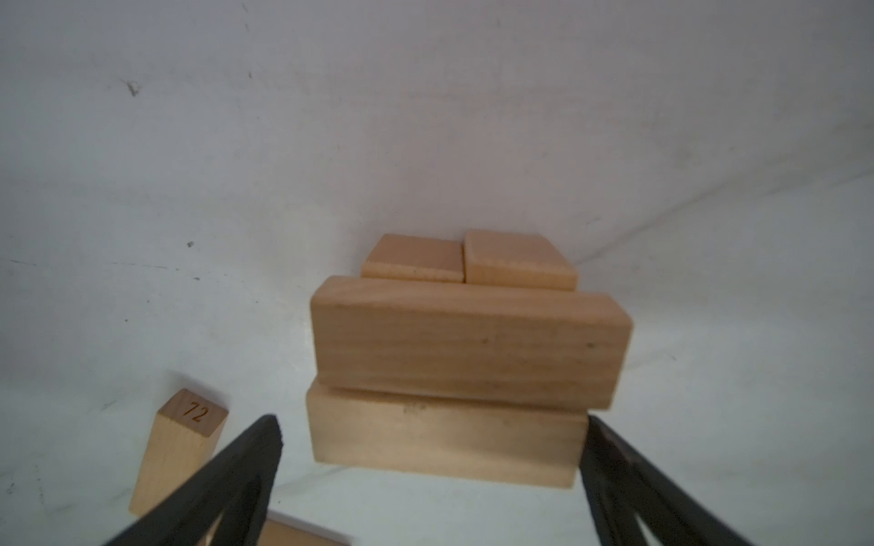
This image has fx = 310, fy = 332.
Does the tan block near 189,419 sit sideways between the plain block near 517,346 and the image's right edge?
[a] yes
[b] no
b
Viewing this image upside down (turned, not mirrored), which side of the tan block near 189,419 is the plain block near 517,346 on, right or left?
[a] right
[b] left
b
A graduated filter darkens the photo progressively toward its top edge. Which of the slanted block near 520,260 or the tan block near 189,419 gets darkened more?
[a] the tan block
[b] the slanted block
b
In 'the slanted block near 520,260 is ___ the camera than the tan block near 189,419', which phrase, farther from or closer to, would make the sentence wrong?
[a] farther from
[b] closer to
a
